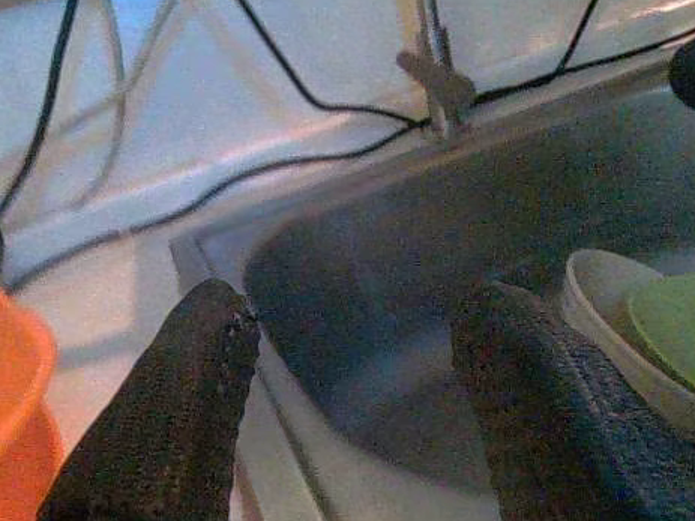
**Distance of the spot at pixel (x=466, y=189) from the lens? Report lengths in millimetres. Number only.**
505

**What distance separates the spot at pixel (x=57, y=212) from the camera? Report lengths in millimetres. Number only.**
489

**Say how far the spot at pixel (x=361, y=150) is from the spot at pixel (x=406, y=8). Report lengths in millimetres. Number only.**
129

